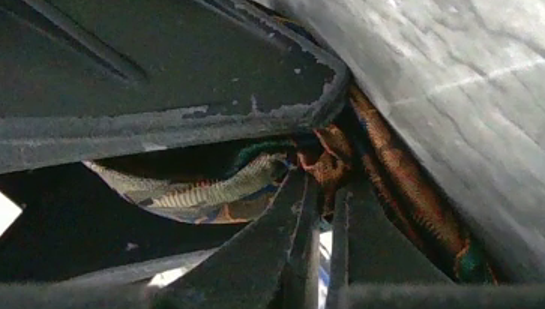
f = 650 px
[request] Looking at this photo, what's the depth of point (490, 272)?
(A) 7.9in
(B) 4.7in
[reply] B
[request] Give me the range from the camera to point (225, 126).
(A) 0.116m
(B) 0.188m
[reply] A
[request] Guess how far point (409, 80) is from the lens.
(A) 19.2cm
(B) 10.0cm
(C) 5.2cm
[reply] B
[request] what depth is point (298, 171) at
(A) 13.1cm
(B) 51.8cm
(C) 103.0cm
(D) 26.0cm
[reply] A
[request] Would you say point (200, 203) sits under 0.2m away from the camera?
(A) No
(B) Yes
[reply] B
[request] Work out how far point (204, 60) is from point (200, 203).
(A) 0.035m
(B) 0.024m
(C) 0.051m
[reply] A
